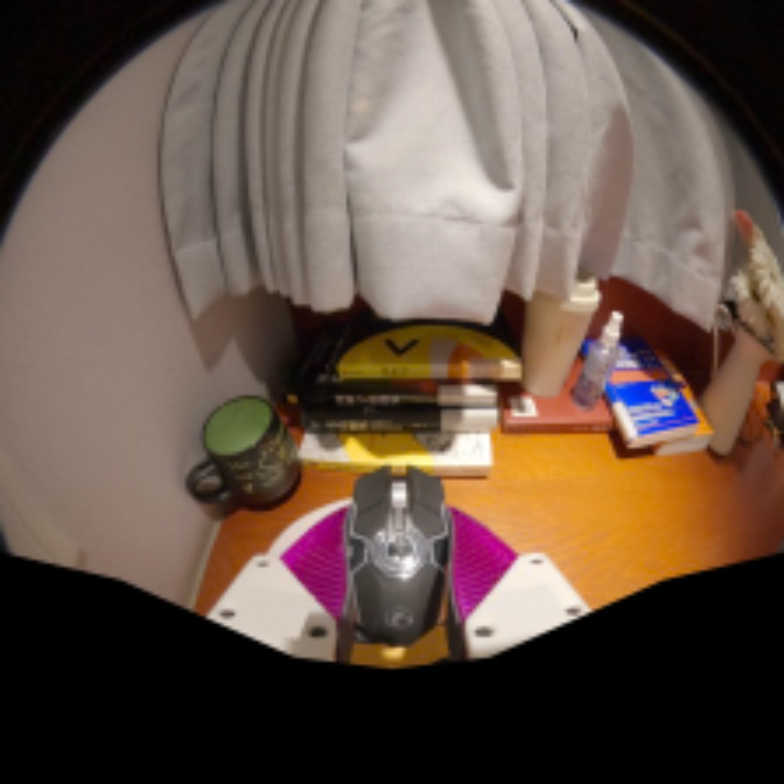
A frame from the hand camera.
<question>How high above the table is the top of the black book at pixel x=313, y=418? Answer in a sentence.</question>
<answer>Measured up from the table, the highest point of the black book at pixel x=313, y=418 is at 0.05 m.</answer>
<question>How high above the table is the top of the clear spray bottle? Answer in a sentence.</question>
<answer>Measured up from the table, the highest point of the clear spray bottle is at 0.15 m.</answer>
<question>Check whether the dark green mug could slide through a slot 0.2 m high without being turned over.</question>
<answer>Yes</answer>
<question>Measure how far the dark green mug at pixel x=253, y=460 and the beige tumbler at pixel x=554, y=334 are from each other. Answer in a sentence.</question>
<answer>The vector from the dark green mug at pixel x=253, y=460 to the beige tumbler at pixel x=554, y=334 has a length of 0.34 m.</answer>
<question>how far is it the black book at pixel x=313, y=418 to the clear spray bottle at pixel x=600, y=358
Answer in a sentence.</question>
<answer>The direct distance between the black book at pixel x=313, y=418 and the clear spray bottle at pixel x=600, y=358 works out to 0.35 m.</answer>
